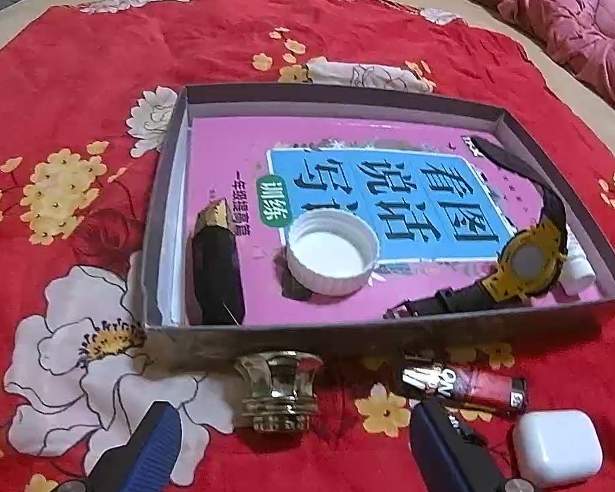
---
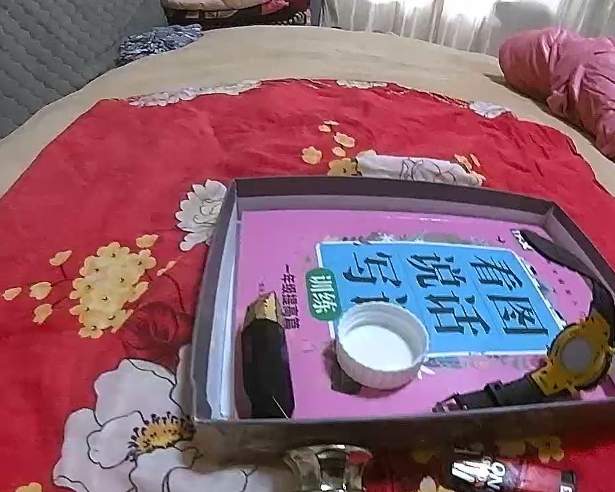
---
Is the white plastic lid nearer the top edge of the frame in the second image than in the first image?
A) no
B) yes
A) no
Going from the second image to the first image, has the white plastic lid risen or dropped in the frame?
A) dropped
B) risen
B) risen
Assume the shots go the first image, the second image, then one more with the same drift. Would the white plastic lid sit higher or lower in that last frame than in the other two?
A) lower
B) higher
A) lower
